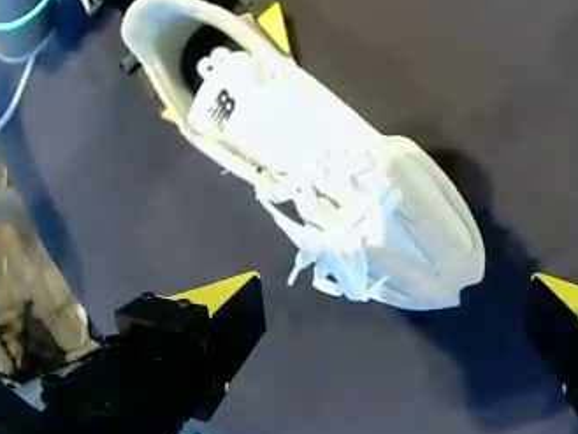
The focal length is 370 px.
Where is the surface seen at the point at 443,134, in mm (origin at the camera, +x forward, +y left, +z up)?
(253, -114, 61)

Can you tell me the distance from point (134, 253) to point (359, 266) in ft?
0.849

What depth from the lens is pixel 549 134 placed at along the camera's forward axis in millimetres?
225

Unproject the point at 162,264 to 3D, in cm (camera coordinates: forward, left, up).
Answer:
(35.4, 12.7, -5.0)

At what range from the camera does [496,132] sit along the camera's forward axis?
239 mm

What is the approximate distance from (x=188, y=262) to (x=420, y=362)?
222 mm

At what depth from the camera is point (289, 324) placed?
31.7 cm

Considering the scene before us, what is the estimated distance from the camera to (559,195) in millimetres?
229

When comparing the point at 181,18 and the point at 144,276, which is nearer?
the point at 181,18

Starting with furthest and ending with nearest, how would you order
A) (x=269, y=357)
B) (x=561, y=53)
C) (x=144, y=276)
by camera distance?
(x=144, y=276)
(x=269, y=357)
(x=561, y=53)

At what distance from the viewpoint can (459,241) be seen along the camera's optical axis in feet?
0.671

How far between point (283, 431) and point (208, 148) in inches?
11.69

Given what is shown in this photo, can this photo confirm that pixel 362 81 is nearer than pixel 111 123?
Yes

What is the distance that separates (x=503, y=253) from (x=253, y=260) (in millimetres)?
204

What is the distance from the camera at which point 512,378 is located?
263 mm

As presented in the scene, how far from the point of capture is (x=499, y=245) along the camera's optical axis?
0.823ft

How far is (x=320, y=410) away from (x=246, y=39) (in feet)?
1.044

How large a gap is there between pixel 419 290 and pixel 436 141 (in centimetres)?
11.4

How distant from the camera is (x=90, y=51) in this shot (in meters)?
0.360

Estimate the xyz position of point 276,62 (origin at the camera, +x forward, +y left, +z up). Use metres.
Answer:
(0.188, 0.009, 0.082)

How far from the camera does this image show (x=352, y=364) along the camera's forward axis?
0.306 metres

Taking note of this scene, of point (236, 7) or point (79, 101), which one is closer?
point (236, 7)

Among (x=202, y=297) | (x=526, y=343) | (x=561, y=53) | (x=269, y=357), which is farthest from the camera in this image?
(x=269, y=357)
